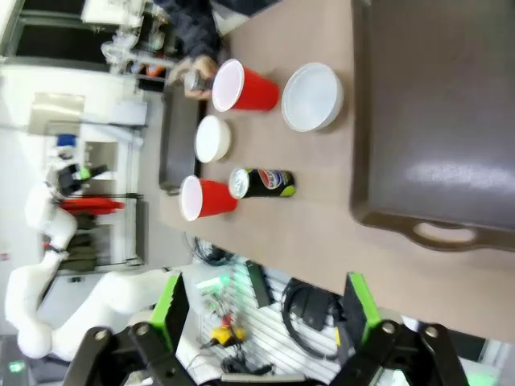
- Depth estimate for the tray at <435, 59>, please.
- 12.7 inches
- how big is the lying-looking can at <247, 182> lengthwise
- 4.8 inches
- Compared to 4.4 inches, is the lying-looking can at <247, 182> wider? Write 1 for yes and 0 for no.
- 0
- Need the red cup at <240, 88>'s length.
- 4.8 inches
